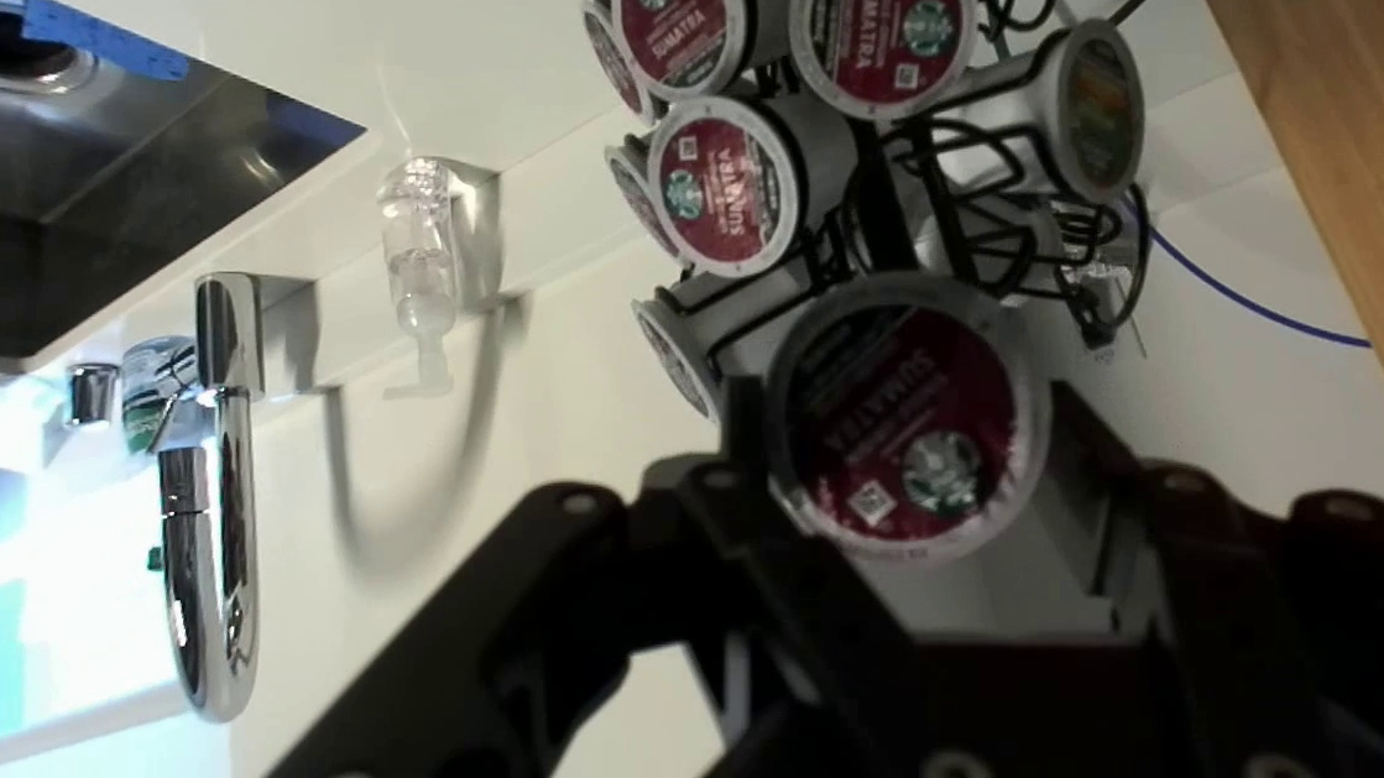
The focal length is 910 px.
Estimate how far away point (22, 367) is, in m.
0.913
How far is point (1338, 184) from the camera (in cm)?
30.8
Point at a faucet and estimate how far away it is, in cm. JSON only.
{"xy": [207, 501], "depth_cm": 57.5}
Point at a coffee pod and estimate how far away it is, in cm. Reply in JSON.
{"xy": [904, 384], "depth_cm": 15.0}
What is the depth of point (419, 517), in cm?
77.6
